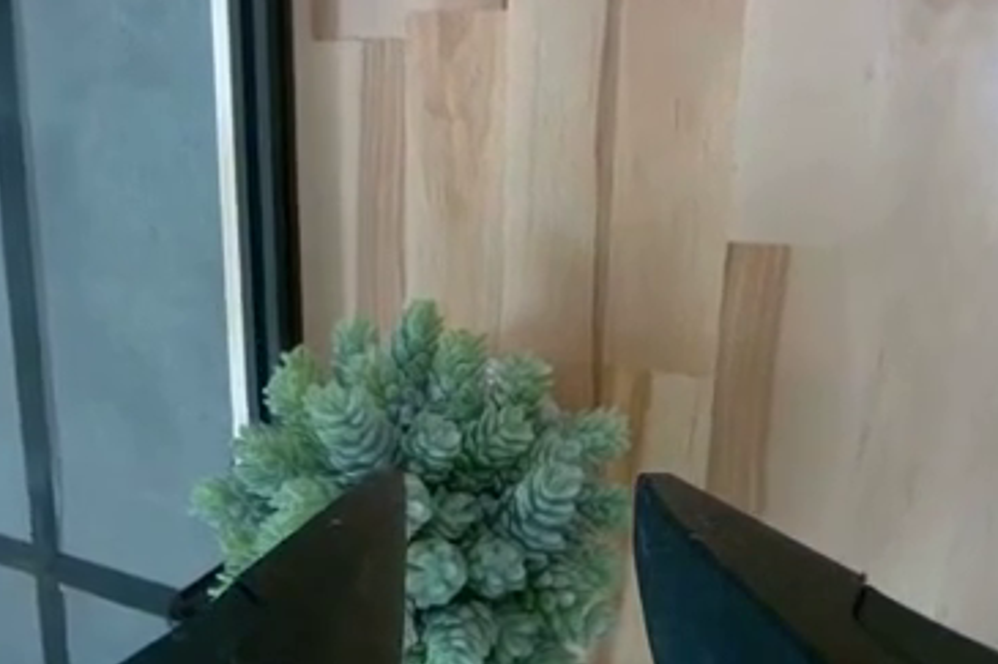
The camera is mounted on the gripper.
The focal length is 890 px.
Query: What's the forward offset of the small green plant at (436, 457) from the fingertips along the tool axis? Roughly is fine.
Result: ~0.14 m
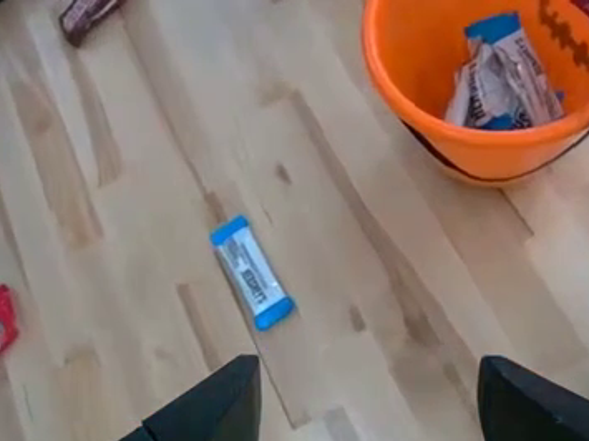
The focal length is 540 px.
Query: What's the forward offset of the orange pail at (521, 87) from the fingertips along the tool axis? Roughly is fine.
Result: ~0.32 m
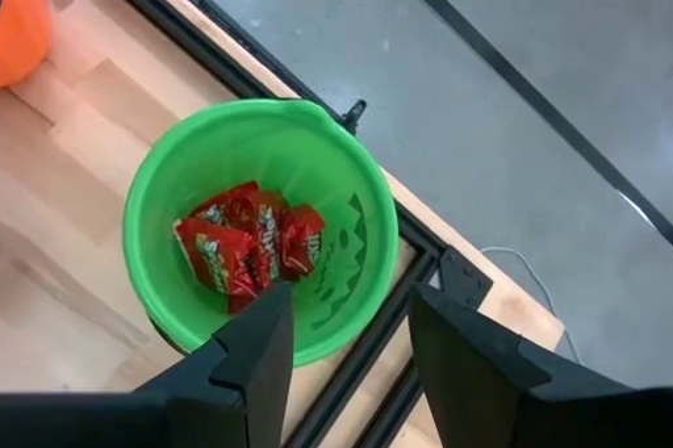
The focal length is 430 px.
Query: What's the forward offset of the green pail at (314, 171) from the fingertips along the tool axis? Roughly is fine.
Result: ~0.22 m
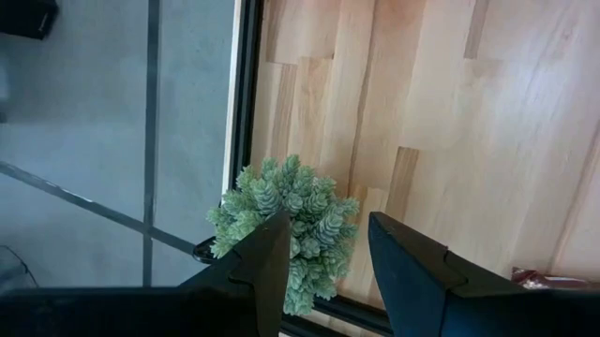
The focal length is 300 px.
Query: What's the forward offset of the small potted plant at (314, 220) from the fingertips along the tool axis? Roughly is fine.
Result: ~0.15 m
